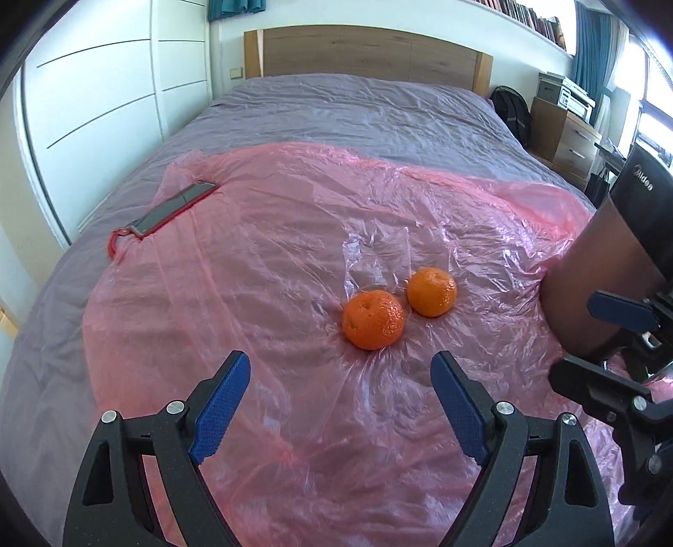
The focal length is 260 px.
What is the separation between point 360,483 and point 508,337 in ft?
0.60

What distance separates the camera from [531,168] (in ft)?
1.84

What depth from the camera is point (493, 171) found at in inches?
18.36

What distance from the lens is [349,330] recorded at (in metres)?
0.19

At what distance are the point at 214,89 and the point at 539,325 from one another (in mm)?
1951

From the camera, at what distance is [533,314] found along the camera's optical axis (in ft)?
0.73

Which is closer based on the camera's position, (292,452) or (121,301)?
(292,452)

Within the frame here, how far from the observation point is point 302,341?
191mm

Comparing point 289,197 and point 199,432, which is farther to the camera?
point 289,197

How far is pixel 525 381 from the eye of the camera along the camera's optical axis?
17.3 cm

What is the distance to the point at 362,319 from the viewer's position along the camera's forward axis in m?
0.18

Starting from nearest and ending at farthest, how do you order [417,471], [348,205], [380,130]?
[417,471] → [348,205] → [380,130]

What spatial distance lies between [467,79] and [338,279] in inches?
68.79

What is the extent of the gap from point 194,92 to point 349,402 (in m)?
1.67

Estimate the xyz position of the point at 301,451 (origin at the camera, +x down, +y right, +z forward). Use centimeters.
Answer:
(10.4, -2.2, 13.5)

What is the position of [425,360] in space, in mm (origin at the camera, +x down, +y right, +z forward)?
(60, 69, 186)

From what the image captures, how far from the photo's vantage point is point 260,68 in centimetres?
110.1

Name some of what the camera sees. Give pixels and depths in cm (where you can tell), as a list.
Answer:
- tall dark appliance [610, 261]
- pink plastic sheet [274, 261]: 23.7 cm
- red case [173, 208]: 33.2 cm
